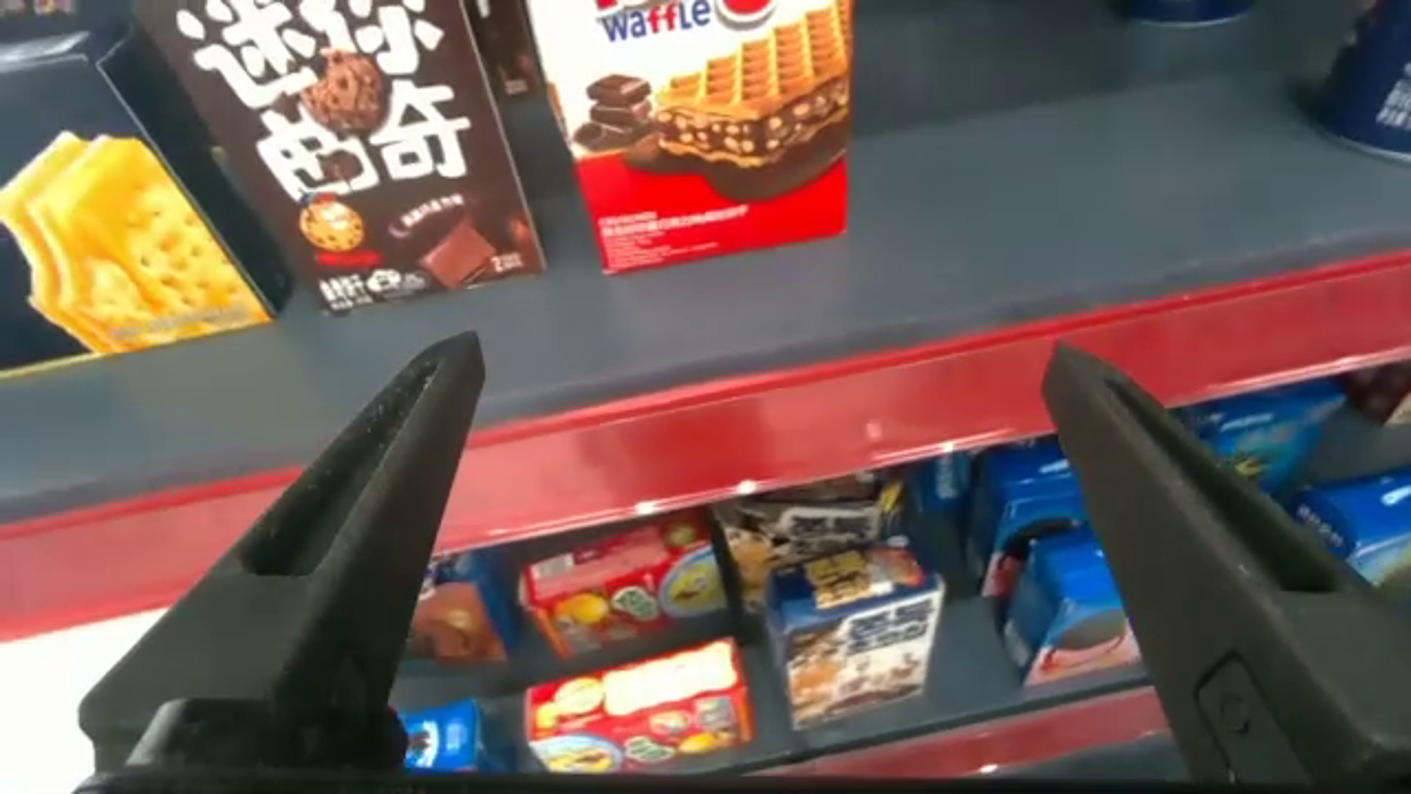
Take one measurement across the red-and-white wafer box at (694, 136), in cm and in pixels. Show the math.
True size ≈ 9.9 cm
Edge pixels: (565, 136), (849, 136)
Apparent size = 849 - 565 = 284 px
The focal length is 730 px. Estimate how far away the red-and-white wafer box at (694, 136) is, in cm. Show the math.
Distance = focal length · true size / apparent size = 730 · 9.9 / 284 = 25.4 cm
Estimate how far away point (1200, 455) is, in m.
0.09
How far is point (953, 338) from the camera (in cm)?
24.7
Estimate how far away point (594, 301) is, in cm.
27.4
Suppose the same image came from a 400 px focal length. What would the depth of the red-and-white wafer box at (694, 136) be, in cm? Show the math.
Distance = focal length · true size / apparent size = 400 · 9.9 / 284 = 13.9 cm
